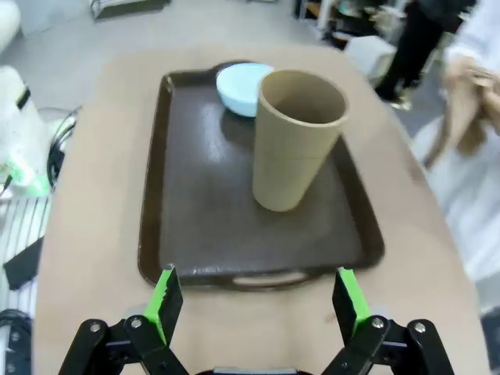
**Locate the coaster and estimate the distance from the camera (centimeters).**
not found

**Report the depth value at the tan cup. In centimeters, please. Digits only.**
23.6

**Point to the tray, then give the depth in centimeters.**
(203, 202), 35.6 cm

